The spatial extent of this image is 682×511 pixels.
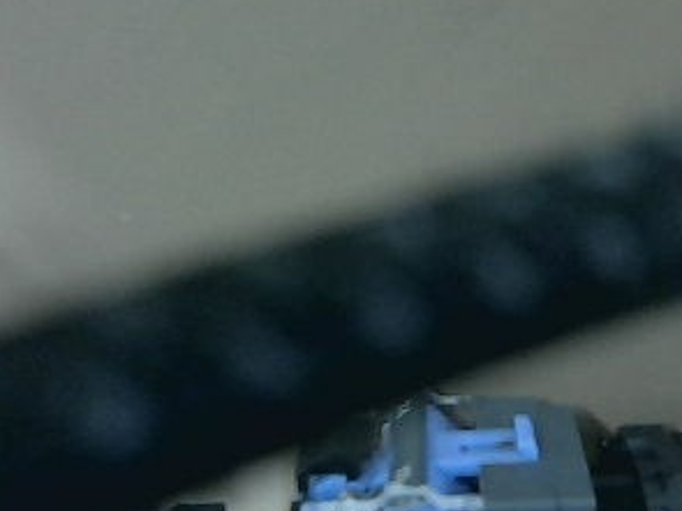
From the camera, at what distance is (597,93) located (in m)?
0.154

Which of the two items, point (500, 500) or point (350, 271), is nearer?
point (500, 500)

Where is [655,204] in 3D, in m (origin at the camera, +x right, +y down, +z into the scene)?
(0.048, -0.007, 0.159)

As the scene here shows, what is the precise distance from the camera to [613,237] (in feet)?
0.528

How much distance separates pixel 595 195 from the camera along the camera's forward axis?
0.159 meters

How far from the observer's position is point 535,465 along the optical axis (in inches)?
5.72

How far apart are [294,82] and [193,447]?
59 mm

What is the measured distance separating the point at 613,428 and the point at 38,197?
0.310 feet

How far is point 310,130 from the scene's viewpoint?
15.7 centimetres

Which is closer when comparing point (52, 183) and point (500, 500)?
point (500, 500)

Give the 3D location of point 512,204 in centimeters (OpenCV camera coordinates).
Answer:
(2.6, -0.8, 16.0)

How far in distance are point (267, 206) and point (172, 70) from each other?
0.024 meters

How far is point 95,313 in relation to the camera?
166 mm

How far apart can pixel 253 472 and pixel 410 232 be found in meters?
0.046

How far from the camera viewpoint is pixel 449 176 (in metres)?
0.159

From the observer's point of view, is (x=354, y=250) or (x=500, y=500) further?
(x=354, y=250)

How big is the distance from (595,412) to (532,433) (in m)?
0.022

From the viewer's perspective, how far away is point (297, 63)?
0.504 feet

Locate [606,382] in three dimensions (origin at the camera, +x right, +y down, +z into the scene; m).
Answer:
(0.042, 0.020, 0.168)

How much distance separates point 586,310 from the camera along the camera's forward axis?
165 mm

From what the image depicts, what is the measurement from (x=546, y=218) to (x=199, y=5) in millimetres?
60
